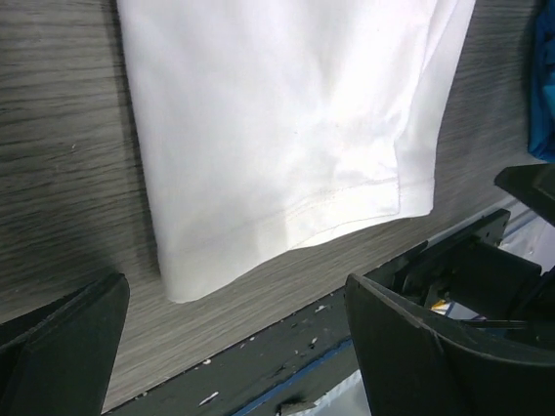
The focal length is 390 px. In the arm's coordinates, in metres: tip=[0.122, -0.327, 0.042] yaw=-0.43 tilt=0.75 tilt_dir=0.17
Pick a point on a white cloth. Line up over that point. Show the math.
White cloth: pixel (288, 114)
Spot straight below the gripper: (209, 264)
Gap right in the image ≈ 0.046 m
Gap up in the image ≈ 0.055 m
Image right, in the arm's axes = (cos(yaw), sin(yaw)) = (cos(-0.43), sin(-0.43)) = (0.909, -0.417)
Image up, in the arm's axes = (-sin(yaw), cos(yaw)) = (0.417, 0.909)
Move = gap right * image right + gap up * image up = 0.046 * (0.909, -0.417) + 0.055 * (0.417, 0.909) = (0.065, 0.031) m
Goal = tip + move = (0.122, -0.327) + (0.065, 0.031) = (0.187, -0.296) m
Length of the move = sqrt(0.065^2 + 0.031^2) = 0.072 m
Lined up already (within 0.02 m)? 0.072 >= 0.02, so no
